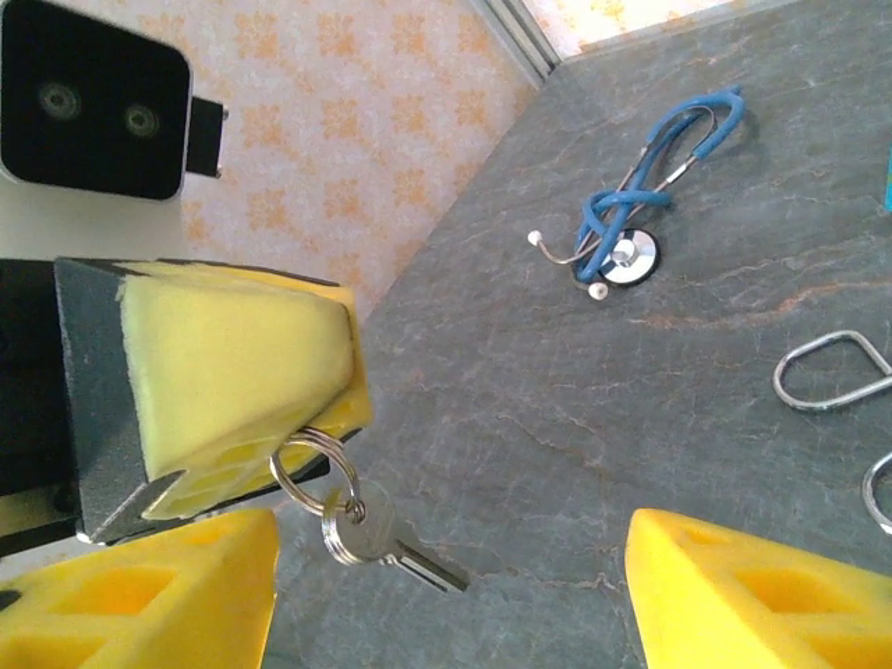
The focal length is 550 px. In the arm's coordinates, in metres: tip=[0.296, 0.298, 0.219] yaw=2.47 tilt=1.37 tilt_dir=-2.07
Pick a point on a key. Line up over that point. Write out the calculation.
Key: pixel (397, 548)
Going straight down, the gripper lands: below the image
Gap right in the image ≈ -0.024 m
Gap up in the image ≈ 0.010 m
Image right, in the arm's axes = (cos(yaw), sin(yaw)) = (cos(2.47), sin(2.47)) = (-0.783, 0.622)
Image up, in the arm's axes = (-sin(yaw), cos(yaw)) = (-0.622, -0.783)
Move = gap right × image right + gap up × image up = -0.024 × (-0.783, 0.622) + 0.010 × (-0.622, -0.783) = (0.013, -0.023) m
Goal = tip + move = (0.296, 0.298) + (0.013, -0.023) = (0.309, 0.275) m
Length of the move = √(0.013² + (-0.023)²) = 0.026 m
Already lined up (within 0.02 m)? 0.026 ≥ 0.02, so no
